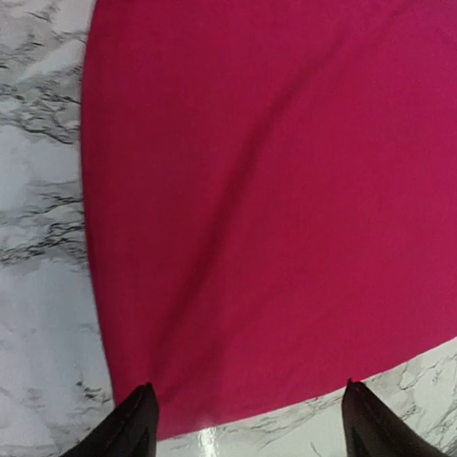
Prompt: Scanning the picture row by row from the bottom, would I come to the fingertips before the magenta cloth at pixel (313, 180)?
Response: Yes.

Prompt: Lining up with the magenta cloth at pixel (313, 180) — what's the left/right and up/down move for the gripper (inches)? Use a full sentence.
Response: The lateral and vertical move bringing the gripper in line with the magenta cloth is 1.7 inches right and 1.4 inches up.

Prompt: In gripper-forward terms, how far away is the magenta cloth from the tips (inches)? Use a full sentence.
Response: Ignoring sideways offset, the magenta cloth is ahead of the fingertips along the tool axis by 5.4 inches.

